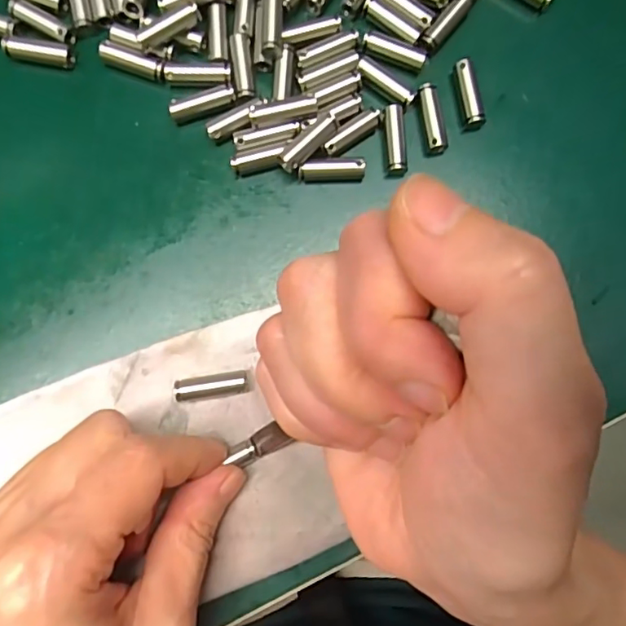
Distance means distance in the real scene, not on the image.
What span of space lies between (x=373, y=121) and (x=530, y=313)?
5.31 inches

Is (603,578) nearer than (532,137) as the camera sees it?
Yes

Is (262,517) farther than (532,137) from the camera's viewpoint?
No

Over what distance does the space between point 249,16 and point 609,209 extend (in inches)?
6.14

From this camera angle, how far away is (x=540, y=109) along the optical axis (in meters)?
0.206

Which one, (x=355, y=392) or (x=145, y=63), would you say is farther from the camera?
(x=145, y=63)

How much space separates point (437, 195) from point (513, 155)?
13.2 centimetres

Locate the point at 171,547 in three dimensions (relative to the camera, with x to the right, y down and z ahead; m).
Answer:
(-0.042, 0.069, 0.158)

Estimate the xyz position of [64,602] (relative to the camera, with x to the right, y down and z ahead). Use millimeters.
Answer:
(-56, 65, 121)

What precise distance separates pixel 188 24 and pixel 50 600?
187mm

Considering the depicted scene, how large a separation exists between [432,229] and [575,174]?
14.5cm

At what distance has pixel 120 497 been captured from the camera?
5.32 inches

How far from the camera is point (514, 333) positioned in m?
0.086

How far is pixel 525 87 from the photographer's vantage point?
20.7 cm

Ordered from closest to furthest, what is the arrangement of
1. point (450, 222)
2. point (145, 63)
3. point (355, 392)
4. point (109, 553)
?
point (450, 222) < point (355, 392) < point (109, 553) < point (145, 63)

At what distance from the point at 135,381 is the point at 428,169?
5.25 inches

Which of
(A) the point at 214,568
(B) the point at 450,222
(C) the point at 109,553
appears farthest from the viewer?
(A) the point at 214,568

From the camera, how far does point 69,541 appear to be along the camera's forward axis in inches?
4.92

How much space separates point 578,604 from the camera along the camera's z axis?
0.121m

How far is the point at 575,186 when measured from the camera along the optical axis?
205mm

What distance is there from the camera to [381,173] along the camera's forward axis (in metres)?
0.203

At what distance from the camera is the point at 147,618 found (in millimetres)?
145

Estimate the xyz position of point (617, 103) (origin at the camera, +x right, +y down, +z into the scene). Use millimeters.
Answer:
(117, -80, 205)
